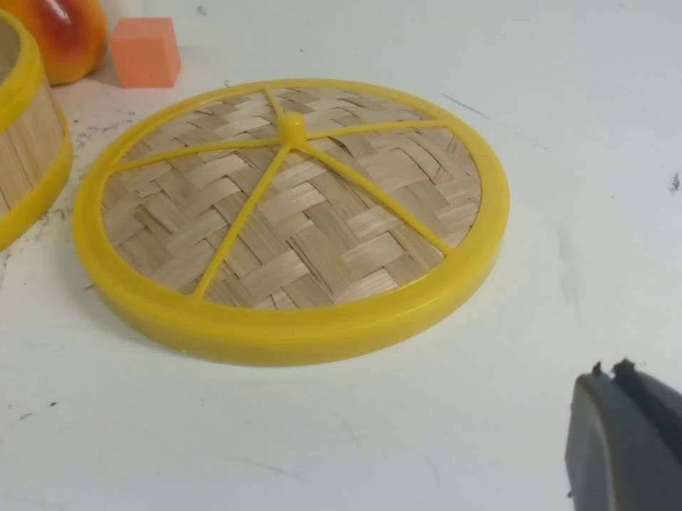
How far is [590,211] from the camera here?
13.51 inches

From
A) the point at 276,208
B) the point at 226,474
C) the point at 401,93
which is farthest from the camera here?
the point at 401,93

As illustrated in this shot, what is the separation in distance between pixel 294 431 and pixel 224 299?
0.203ft

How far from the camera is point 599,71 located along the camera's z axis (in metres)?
0.46

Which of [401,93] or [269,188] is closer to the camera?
[269,188]

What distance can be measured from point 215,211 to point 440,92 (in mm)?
209

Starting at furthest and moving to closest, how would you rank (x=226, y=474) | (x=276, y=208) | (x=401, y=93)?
(x=401, y=93) > (x=276, y=208) > (x=226, y=474)

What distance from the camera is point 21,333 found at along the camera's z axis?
0.955ft

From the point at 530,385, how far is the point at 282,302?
0.354ft

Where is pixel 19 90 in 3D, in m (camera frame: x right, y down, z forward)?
(-0.159, -0.082, 0.323)

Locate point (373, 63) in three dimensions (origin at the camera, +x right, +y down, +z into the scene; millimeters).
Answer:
(24, -141, 475)

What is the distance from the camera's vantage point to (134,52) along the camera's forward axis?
17.17 inches

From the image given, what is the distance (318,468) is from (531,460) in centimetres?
7.9

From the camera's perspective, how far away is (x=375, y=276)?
10.90 inches

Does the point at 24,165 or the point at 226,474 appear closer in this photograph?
the point at 226,474

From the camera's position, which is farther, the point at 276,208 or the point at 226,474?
the point at 276,208

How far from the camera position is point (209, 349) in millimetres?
272

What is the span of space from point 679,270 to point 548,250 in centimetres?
6.1

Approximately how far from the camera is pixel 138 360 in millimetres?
279

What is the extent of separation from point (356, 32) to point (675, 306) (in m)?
0.33

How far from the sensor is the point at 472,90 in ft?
1.45

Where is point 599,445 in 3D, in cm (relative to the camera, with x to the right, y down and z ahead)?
(4.1, 3.0, 10.1)

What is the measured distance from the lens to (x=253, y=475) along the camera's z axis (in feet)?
0.78
